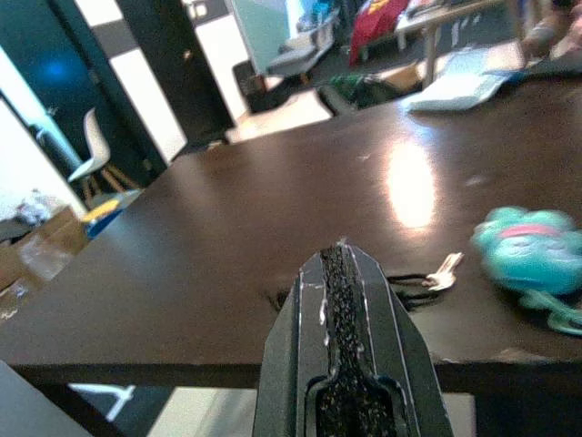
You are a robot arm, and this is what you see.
**I wonder if the plush near (532, 255) is further away from the camera than the keys near (428, 278).**
no

**Distance from camera: which is greater, point (202, 190) or point (532, 306)?**
point (202, 190)

**I want to know how far the plush near (532, 255) is from the keys near (428, 278).**
around 87 millimeters

**Please tell me the depth of point (389, 330) as seen from the camera.**
around 74 millimeters

**Tell me: point (474, 232) or point (338, 293), which is nearer the camera?**
point (338, 293)

**Tell me: point (494, 352) or point (406, 328), which is nearer the camera?**
point (406, 328)

